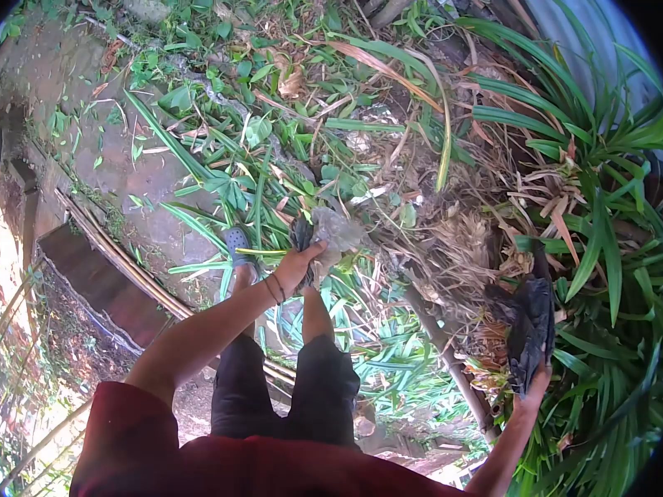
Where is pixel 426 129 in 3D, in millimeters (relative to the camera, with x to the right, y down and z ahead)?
(310, -384, 718)

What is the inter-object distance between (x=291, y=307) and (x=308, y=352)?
539 millimetres

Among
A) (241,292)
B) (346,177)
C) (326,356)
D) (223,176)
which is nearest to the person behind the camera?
(241,292)

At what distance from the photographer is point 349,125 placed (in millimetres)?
728

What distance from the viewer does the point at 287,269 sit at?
44.5 centimetres

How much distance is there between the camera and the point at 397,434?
6.320 ft

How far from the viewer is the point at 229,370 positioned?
2.009 ft

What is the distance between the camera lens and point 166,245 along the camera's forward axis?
106.4 centimetres

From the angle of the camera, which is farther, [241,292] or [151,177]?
[151,177]

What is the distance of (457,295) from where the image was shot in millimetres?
821

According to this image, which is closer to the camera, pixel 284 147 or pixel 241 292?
pixel 241 292

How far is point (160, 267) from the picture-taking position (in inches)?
43.84

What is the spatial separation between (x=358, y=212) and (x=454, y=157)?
16.04 inches

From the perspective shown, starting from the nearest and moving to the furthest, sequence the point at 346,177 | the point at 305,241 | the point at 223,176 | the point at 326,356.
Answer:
the point at 305,241, the point at 326,356, the point at 346,177, the point at 223,176

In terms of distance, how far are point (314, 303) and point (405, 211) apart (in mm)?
462

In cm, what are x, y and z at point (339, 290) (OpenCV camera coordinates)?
(3.9, 19.5, 117.3)

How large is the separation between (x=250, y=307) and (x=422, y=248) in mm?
722

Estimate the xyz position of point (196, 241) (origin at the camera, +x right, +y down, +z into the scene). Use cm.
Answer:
(-63.0, -3.6, 107.3)

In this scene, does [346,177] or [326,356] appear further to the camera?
[346,177]

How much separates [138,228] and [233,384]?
3.186 feet

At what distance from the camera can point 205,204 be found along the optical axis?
3.259 ft

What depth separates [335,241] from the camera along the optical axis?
1.664ft

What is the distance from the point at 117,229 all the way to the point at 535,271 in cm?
169.7
